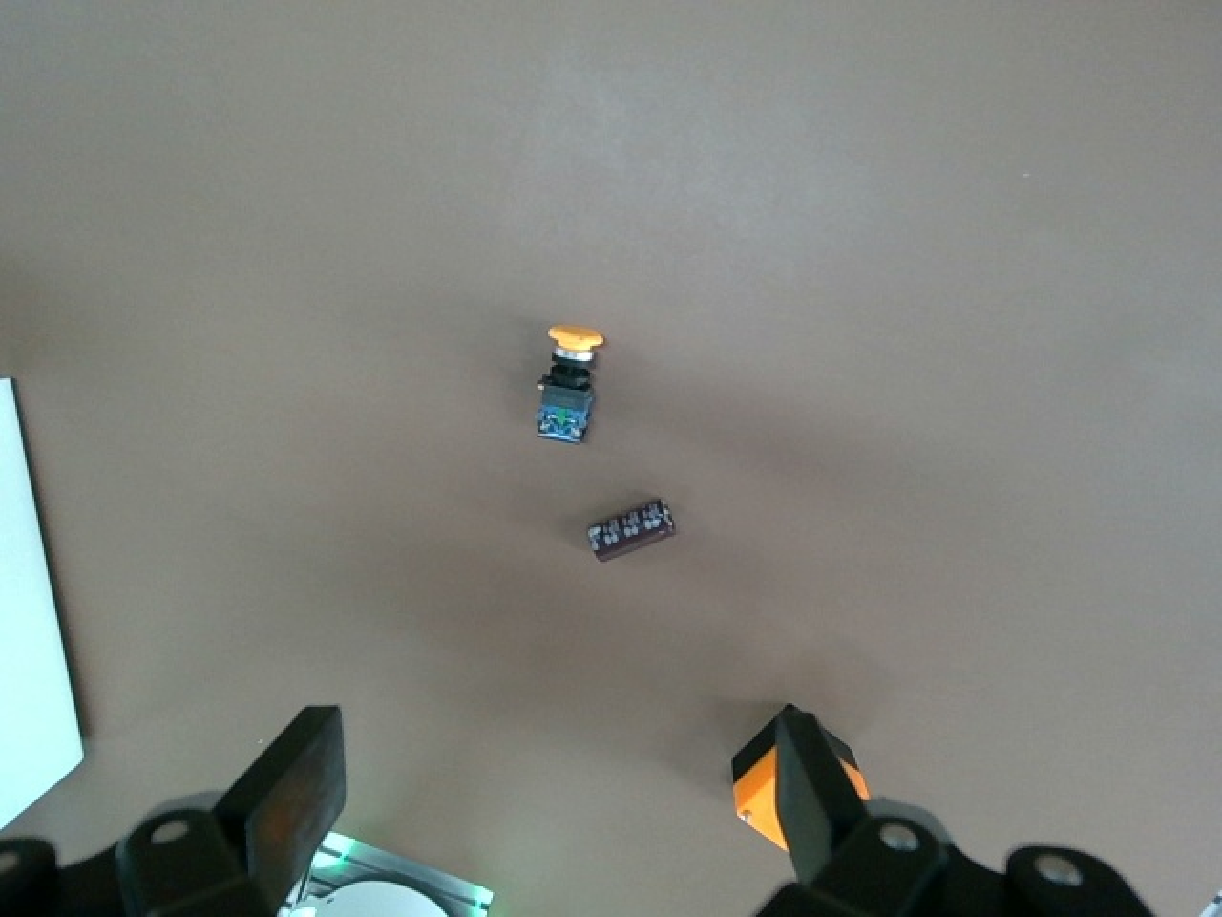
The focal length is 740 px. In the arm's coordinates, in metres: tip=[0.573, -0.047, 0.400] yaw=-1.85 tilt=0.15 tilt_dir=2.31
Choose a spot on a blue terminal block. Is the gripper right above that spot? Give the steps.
Blue terminal block: at (566, 402)
Going straight down, the gripper lands at: (639, 409)
Gap right in the image ~ -0.051 m
Gap up in the image ~ 0.010 m
Image right, in the arm's axes = (cos(yaw), sin(yaw)) = (cos(-1.85), sin(-1.85)) = (-0.276, -0.961)
Image up, in the arm's axes = (-sin(yaw), cos(yaw)) = (0.961, -0.276)
Move = gap right * image right + gap up * image up = -0.051 * (-0.276, -0.961) + 0.010 * (0.961, -0.276) = (0.024, 0.046) m
Target = tip + move = (0.573, -0.047) + (0.024, 0.046) = (0.597, -0.001) m
Distance to move = sqrt(0.024**2 + 0.046**2) = 0.052 m
Lined up (within 0.02 m)? 0.052 >= 0.02, so no
